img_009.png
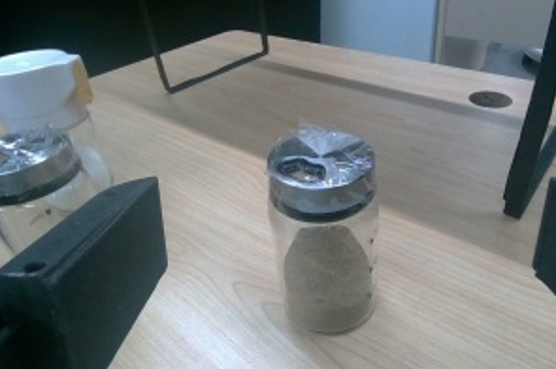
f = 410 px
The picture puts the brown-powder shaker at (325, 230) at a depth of 23.1 centimeters.
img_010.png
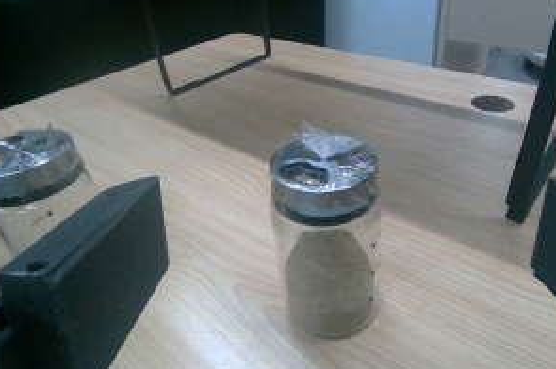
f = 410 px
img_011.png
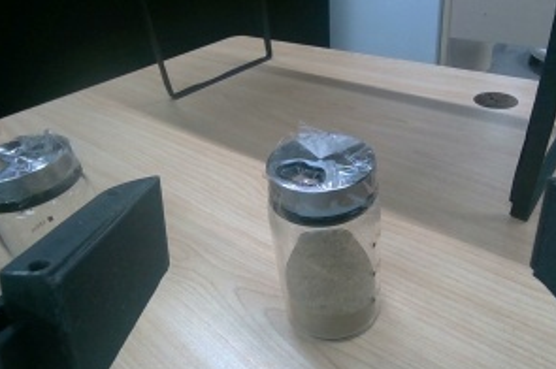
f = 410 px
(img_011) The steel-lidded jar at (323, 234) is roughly 6.3 centimeters across.
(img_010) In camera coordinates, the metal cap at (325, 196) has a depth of 21.9 centimeters.
